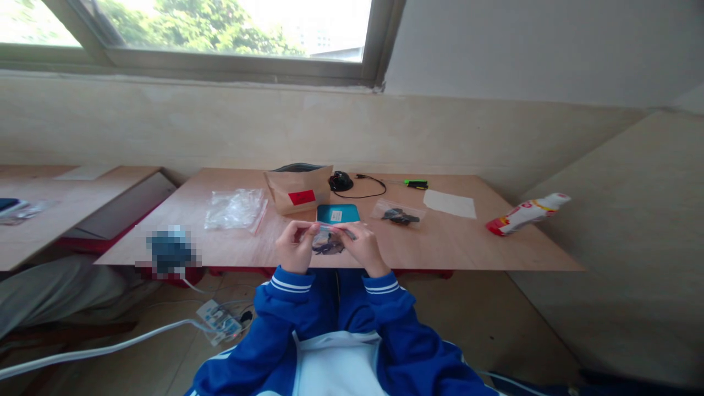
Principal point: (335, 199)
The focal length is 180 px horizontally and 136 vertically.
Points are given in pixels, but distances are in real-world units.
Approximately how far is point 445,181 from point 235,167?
907 mm

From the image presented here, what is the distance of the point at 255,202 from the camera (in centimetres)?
58.1

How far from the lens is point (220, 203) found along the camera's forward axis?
570mm

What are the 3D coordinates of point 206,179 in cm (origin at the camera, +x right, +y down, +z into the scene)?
(-50.3, -10.1, 68.4)

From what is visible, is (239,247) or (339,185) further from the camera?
(339,185)

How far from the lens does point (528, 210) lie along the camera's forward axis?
441mm

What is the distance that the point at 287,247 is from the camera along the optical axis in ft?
0.892

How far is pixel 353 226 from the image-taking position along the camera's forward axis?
32.3 centimetres

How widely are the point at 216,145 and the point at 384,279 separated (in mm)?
789

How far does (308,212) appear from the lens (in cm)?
56.1

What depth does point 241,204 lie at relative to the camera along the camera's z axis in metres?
0.568

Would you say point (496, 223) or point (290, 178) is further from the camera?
point (496, 223)

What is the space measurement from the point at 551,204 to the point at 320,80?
2.368 ft

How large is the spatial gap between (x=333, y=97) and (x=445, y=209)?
60.7 centimetres

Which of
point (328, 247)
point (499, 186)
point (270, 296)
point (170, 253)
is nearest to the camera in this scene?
point (270, 296)

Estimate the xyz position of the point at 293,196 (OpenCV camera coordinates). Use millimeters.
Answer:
(-116, -11, 479)

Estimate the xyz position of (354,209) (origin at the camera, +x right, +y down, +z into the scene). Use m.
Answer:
(0.058, 0.044, 0.573)

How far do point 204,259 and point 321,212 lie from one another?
0.347m

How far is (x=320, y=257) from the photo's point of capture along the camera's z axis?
45.7cm

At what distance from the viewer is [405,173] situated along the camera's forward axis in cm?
78.3

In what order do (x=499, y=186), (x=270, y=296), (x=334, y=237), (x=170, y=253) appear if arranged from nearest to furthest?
(x=270, y=296) → (x=334, y=237) → (x=170, y=253) → (x=499, y=186)

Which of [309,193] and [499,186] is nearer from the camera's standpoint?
[309,193]

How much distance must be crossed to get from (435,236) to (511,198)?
70.4 cm
